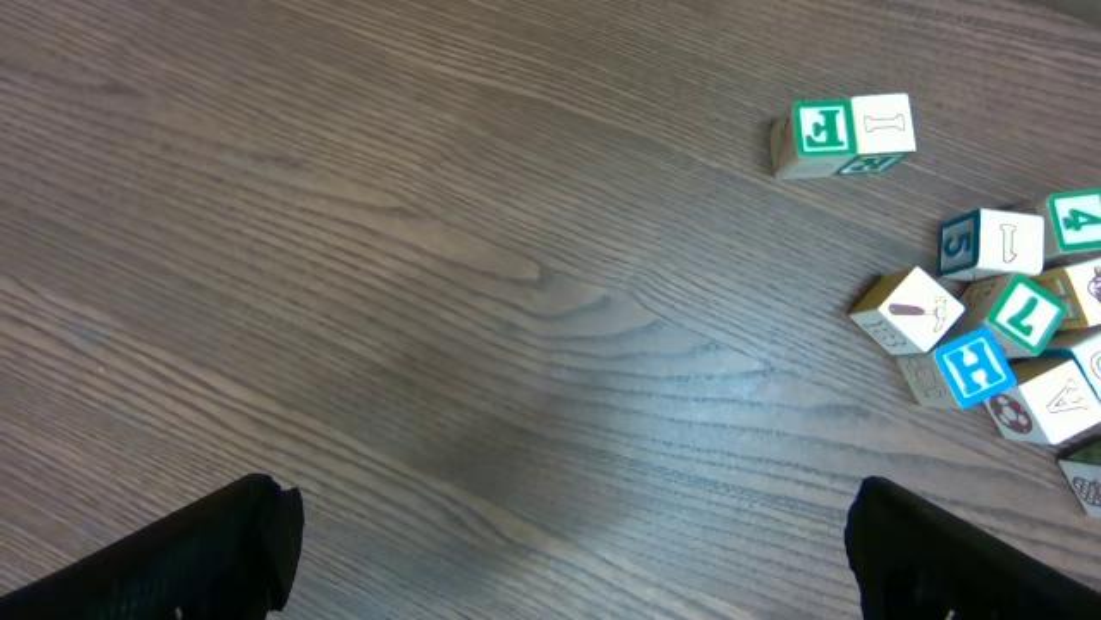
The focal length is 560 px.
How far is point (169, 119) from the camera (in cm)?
31.8
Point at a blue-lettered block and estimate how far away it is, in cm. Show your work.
Position in the image: (972, 362)
Edges: (960, 338), (989, 396)
Span in the image = √((989 − 960)² + (396 − 338)²) = 65 px
True span ≈ 3.0 cm
Distance from the camera = focal length × true span / span in the image = 560 × 3.0 / 65 = 25.8 cm
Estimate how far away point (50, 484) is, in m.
0.29
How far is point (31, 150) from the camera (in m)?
0.32
